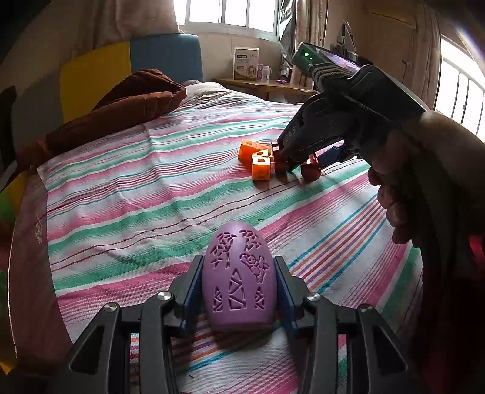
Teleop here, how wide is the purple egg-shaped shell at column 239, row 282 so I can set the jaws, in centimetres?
I'd say 4.1 centimetres.
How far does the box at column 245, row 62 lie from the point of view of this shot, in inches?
Estimated at 34.6 inches.
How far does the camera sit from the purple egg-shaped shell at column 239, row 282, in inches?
Looks like 3.5 inches.
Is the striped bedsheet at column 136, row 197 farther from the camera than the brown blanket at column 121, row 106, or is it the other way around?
The brown blanket is deeper.
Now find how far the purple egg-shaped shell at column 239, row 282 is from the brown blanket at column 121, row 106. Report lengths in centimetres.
Roughly 40.4 centimetres in a straight line.
